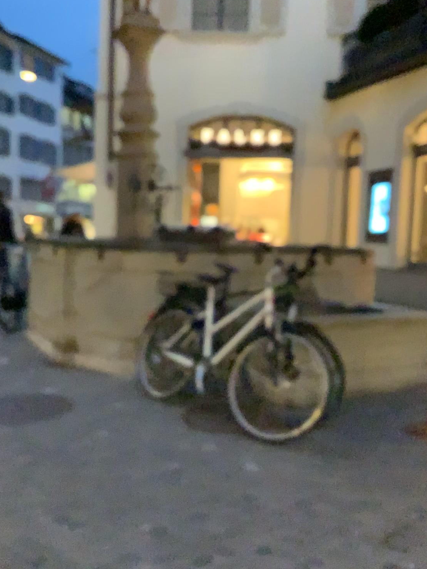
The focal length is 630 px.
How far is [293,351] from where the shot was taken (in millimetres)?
3844

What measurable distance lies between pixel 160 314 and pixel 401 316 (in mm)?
1861

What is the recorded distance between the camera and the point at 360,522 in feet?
8.90

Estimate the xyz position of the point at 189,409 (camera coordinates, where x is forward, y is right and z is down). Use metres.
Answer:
(4.30, -0.16, 0.86)

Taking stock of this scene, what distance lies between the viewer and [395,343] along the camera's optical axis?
4.80m

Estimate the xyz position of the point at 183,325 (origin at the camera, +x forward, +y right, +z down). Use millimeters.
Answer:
(4594, -218, 303)

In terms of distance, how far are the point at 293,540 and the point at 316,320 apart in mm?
2277

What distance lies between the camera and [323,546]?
8.29ft

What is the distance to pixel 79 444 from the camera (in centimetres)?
358

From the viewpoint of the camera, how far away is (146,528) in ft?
8.70

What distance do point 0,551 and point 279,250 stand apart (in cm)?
253

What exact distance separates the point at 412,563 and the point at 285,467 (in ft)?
3.19

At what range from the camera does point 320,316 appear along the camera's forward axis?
4.72 metres

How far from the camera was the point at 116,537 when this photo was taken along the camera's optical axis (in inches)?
102

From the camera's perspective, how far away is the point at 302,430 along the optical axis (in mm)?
3661

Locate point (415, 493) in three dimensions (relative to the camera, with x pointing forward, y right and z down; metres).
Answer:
(3.00, 0.96, 1.00)
